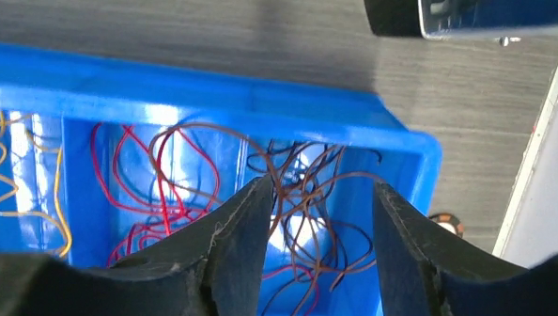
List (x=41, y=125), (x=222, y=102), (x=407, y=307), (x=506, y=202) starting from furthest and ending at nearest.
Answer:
1. (x=506, y=202)
2. (x=41, y=125)
3. (x=222, y=102)
4. (x=407, y=307)

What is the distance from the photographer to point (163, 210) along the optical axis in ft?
0.915

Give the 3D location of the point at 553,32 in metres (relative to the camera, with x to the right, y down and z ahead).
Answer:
(0.091, -0.042, 0.122)

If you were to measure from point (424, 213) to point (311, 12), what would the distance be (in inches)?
5.23

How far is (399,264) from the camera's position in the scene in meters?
0.086

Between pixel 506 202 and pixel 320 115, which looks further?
pixel 506 202

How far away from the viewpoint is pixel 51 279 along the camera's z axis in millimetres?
38

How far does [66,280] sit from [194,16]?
0.721ft

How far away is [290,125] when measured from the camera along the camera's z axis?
0.178 metres

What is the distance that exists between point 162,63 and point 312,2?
9.6 centimetres

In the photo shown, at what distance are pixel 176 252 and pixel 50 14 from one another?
0.207 m

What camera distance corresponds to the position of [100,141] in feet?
0.851

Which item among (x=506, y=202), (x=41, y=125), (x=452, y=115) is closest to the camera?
(x=41, y=125)

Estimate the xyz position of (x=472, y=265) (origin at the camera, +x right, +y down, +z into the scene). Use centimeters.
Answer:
(3.4, 1.9, 6.9)

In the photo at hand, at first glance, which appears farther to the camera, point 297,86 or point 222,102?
point 297,86

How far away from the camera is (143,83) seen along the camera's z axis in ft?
0.699

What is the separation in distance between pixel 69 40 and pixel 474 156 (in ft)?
0.897

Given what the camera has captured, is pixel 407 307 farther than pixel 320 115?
No

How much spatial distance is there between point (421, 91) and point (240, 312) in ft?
0.690

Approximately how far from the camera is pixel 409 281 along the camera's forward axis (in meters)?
0.076

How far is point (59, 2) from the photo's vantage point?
23.2cm

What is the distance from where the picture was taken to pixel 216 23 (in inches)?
9.43

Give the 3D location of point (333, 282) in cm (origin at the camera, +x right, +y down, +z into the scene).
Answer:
(4.2, 9.3, 30.3)
